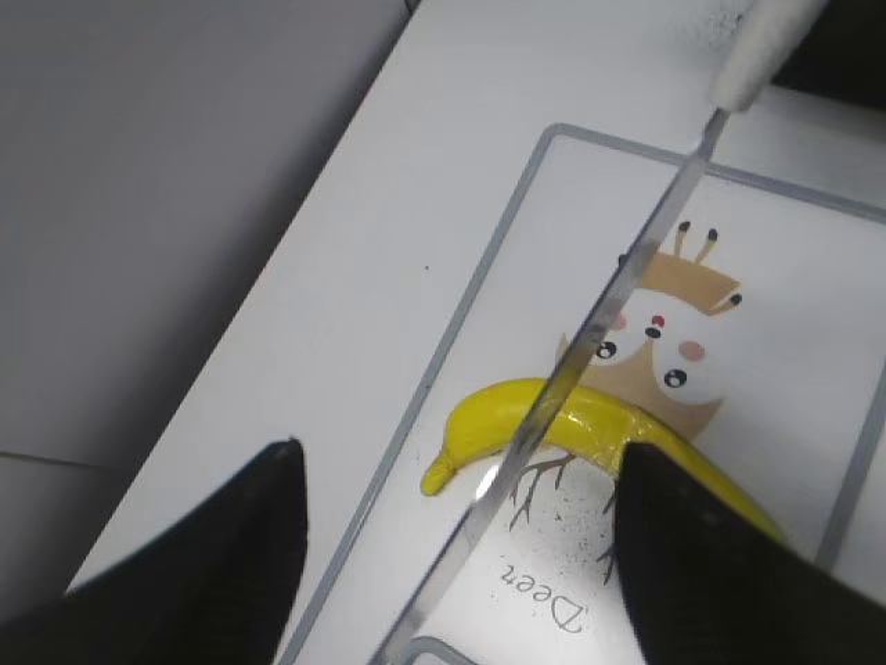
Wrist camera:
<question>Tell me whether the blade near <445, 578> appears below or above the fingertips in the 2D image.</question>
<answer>Below</answer>
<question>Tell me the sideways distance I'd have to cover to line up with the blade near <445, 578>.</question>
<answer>Left by 0.5 cm</answer>
